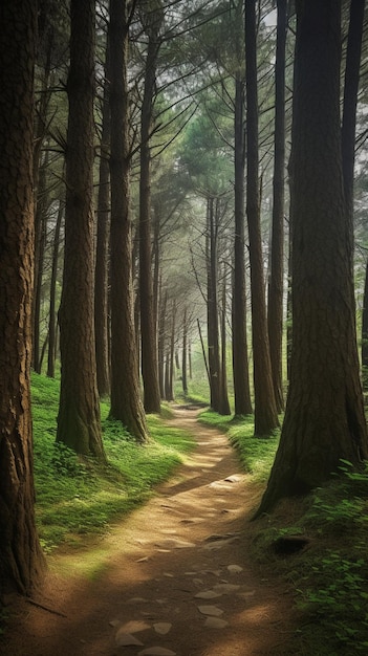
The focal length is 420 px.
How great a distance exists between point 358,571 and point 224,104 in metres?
16.5

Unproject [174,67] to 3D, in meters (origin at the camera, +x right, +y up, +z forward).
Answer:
(-0.30, 8.41, 13.52)

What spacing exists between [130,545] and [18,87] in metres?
4.52

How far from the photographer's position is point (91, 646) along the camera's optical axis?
8.90 feet

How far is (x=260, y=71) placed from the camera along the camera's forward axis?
1538 cm

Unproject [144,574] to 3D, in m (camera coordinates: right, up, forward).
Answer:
(-0.37, -2.32, 3.93)

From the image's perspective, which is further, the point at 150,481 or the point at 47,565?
the point at 150,481

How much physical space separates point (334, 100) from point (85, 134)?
12.8ft

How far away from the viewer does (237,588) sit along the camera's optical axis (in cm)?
357

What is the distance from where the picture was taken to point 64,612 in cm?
305

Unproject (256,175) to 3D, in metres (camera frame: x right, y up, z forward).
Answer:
(1.92, 4.06, 11.14)

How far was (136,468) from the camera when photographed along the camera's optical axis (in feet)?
24.8

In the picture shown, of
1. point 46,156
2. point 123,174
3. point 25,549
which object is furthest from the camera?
point 46,156

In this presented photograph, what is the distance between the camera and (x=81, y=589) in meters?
3.44

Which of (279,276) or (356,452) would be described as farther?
(279,276)

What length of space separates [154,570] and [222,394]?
724 inches

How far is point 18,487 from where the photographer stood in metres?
3.05

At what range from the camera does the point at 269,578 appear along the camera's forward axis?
12.0 feet

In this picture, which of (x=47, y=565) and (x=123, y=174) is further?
(x=123, y=174)

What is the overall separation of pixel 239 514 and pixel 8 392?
4.02 meters

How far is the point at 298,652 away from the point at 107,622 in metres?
1.36

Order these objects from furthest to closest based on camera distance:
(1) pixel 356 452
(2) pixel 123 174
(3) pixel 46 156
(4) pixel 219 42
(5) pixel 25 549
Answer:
(3) pixel 46 156
(4) pixel 219 42
(2) pixel 123 174
(1) pixel 356 452
(5) pixel 25 549

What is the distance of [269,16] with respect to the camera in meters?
12.4
